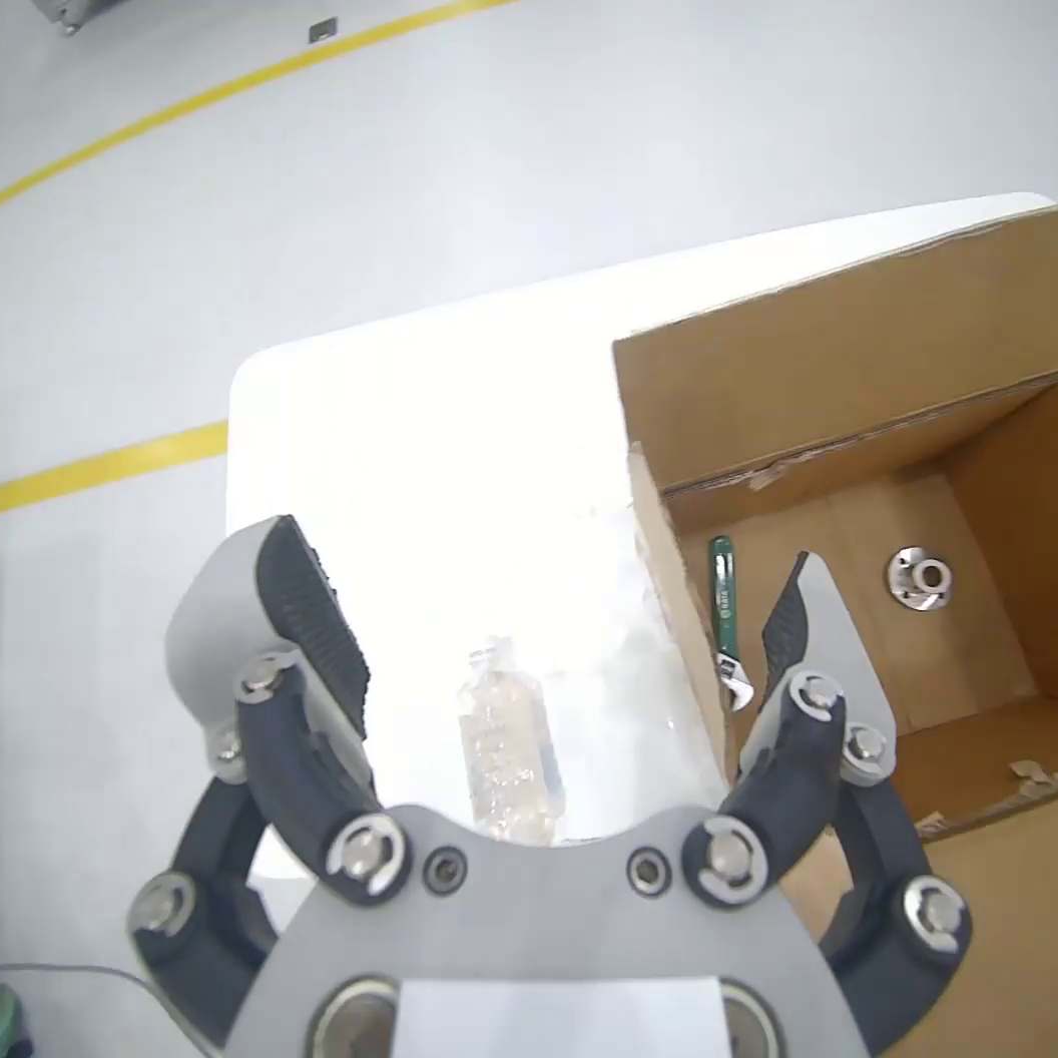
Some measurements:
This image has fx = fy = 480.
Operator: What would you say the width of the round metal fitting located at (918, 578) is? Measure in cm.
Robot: 6 centimetres
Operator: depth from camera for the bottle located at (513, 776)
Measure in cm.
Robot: 41 centimetres
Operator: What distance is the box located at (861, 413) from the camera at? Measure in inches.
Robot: 11 inches
